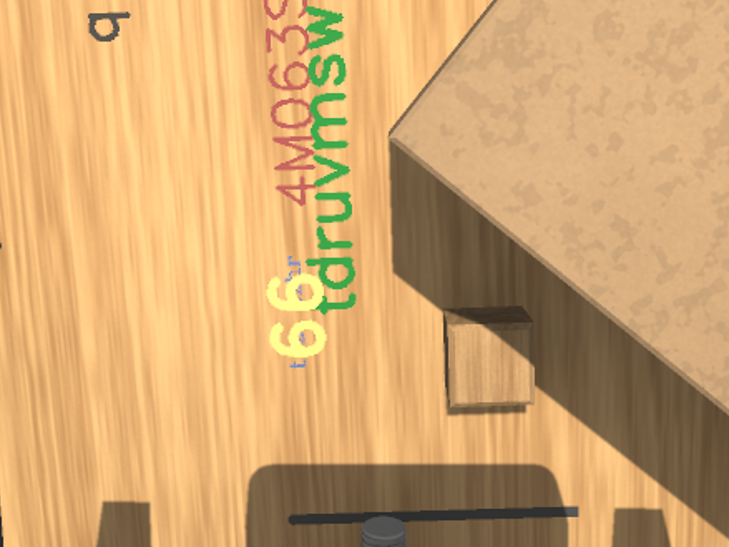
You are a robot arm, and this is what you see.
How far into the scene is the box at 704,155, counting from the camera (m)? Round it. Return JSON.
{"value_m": 0.12}
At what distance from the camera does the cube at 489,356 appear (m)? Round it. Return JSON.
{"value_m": 0.19}
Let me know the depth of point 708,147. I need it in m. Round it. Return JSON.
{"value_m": 0.12}
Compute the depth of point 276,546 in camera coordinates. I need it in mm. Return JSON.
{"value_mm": 225}
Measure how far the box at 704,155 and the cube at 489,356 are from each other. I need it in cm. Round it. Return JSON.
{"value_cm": 9}
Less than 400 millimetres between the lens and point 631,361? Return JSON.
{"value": true}
